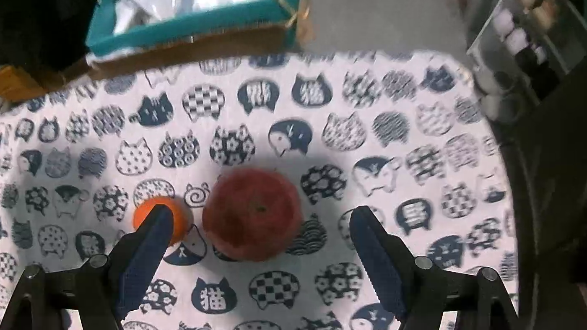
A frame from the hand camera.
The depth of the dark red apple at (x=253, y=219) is 6.1 inches.
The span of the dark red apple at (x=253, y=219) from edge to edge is 2.6 inches.
